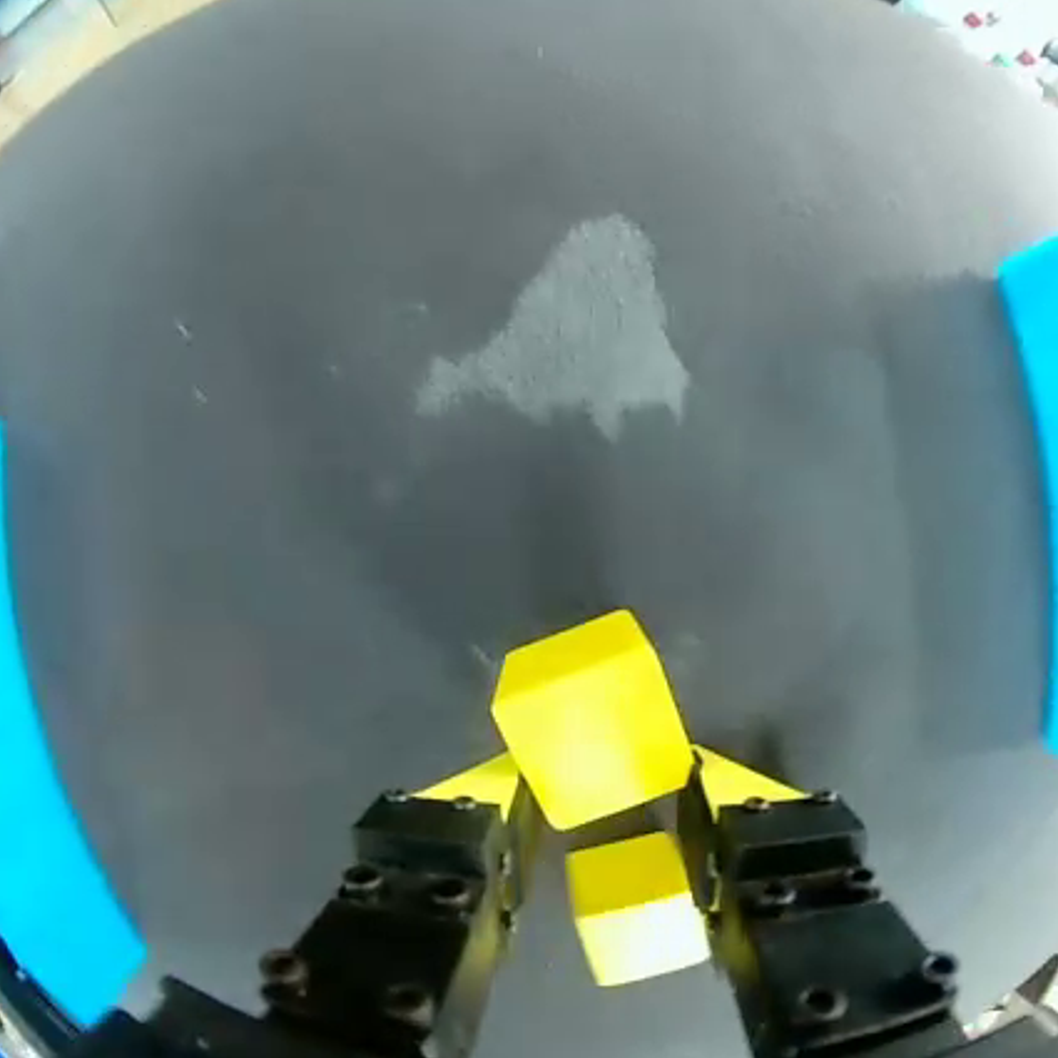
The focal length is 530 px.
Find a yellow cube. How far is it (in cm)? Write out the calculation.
Position in the image: (581, 708)
Edges: (512, 751), (670, 691)
Size in pixels = √((670 − 512)² + (751 − 691)²) = 169 px
Actual size ≈ 3.1 cm
Distance from the camera = focal length × actual size / size in pixels = 530 × 3.1 / 169 = 9.7 cm
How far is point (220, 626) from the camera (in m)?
0.112
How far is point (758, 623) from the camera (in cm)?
13.9
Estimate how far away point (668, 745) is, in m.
0.095
